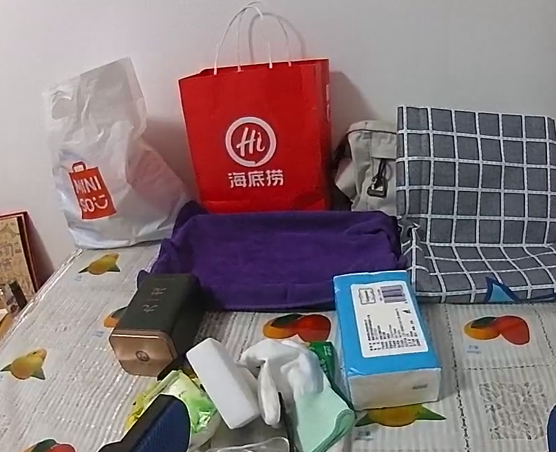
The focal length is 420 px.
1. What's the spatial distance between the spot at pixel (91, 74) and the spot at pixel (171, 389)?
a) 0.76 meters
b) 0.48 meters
b
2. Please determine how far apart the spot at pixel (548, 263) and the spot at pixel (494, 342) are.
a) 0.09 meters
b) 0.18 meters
b
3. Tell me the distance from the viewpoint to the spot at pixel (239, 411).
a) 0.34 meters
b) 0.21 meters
a
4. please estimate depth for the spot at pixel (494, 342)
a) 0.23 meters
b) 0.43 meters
b
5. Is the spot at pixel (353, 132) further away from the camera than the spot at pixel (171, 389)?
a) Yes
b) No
a
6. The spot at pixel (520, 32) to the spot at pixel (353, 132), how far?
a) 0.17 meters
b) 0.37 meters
b
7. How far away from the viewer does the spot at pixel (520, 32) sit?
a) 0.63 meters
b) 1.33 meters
a
